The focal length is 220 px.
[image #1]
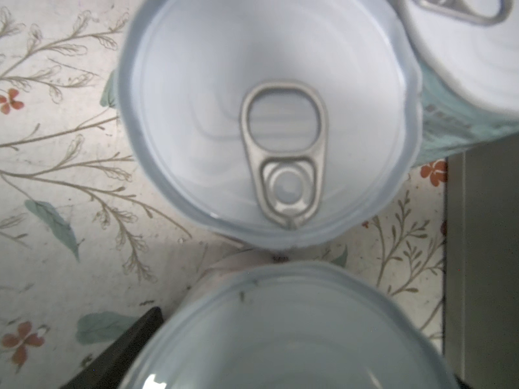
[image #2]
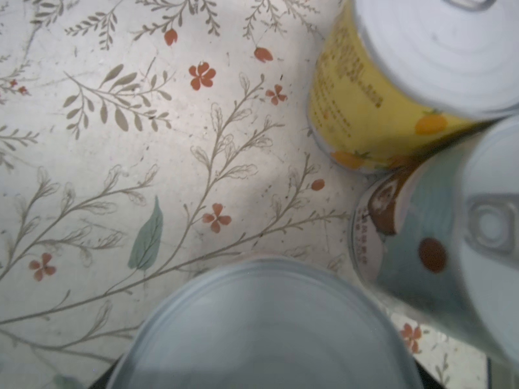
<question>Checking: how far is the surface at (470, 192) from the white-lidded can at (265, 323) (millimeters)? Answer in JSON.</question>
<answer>{"result_mm": 67}</answer>
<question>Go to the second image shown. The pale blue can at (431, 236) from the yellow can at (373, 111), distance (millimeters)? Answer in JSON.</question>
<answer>{"result_mm": 43}</answer>
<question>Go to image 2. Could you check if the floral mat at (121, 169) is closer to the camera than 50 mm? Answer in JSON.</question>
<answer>{"result": false}</answer>
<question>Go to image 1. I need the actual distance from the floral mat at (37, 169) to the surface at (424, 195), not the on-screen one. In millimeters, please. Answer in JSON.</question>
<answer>{"result_mm": 195}</answer>
